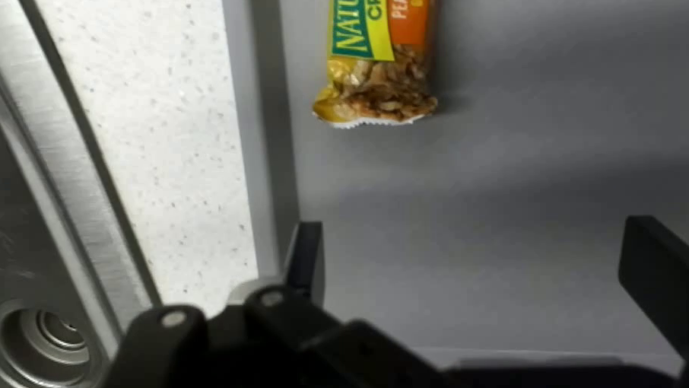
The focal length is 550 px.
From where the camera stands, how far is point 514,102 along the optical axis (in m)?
0.240

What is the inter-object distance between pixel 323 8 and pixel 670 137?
0.528ft

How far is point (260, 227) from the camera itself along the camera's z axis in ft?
0.876

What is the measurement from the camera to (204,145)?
272 mm

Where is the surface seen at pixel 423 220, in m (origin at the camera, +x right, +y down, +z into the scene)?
(0.039, 0.013, 0.271)

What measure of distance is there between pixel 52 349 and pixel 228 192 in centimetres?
36.9

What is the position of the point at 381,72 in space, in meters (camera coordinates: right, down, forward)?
(0.014, -0.047, 0.214)

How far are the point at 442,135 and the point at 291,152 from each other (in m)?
0.071

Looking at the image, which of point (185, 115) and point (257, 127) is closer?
point (257, 127)

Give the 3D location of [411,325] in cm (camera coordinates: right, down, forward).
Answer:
(3.6, 7.1, 30.0)

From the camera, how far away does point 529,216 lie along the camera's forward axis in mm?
263

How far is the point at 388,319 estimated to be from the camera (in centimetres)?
30.0

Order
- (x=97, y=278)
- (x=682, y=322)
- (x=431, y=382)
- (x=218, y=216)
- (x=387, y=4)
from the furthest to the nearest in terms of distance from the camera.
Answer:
(x=97, y=278), (x=218, y=216), (x=387, y=4), (x=682, y=322), (x=431, y=382)

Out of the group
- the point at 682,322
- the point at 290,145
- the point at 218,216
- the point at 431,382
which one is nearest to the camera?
the point at 431,382

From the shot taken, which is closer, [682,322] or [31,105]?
[682,322]

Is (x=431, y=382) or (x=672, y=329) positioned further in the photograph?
(x=672, y=329)

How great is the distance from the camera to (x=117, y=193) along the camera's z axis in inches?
11.44

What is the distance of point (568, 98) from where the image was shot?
236 millimetres

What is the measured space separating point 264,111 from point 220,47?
0.120 ft

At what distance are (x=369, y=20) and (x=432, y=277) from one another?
138mm

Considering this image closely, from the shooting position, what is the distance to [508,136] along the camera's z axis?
247 mm

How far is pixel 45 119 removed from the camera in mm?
274

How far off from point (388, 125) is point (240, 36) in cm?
7.5
